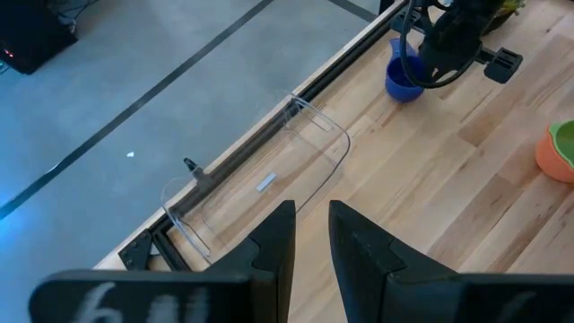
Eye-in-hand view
Ranking the point at (85, 135) and the point at (202, 212) by depth, the farther comes out as the point at (85, 135).
The distance between the camera and the basket at (268, 170) comes out to 0.52 m.
Along the camera's viewing axis, the point at (77, 99) is 1.97 m out.
The distance between the camera and the point at (349, 33) comes out to 1.78 m.
Between the point at (73, 30) and the point at (278, 305), the lens is nearest to the point at (278, 305).
From where the picture was taken, the point at (240, 52) is about 1.89 m away.
